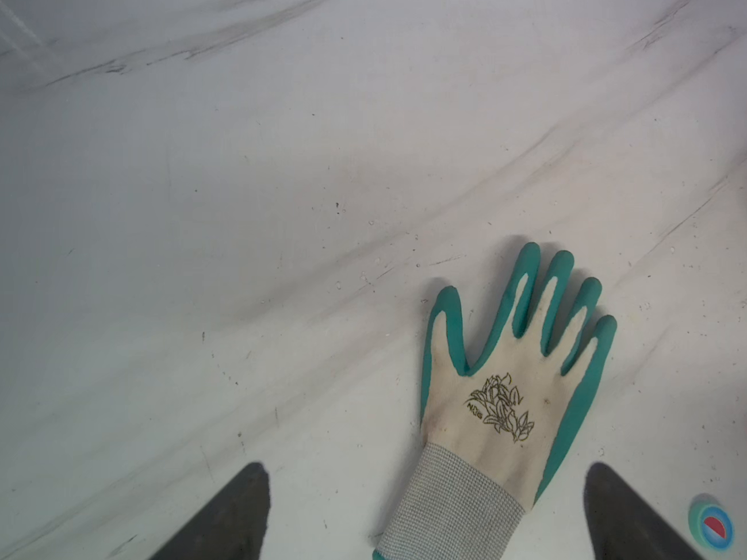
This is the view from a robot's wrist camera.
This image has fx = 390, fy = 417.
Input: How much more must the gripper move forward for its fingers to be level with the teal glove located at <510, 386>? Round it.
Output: 14 centimeters
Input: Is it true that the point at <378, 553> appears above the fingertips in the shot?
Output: no
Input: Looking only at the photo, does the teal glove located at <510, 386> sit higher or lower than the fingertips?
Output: higher
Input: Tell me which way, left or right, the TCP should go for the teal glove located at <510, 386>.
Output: right
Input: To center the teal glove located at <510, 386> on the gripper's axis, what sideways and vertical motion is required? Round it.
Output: 5 centimeters to the right, 10 centimeters down
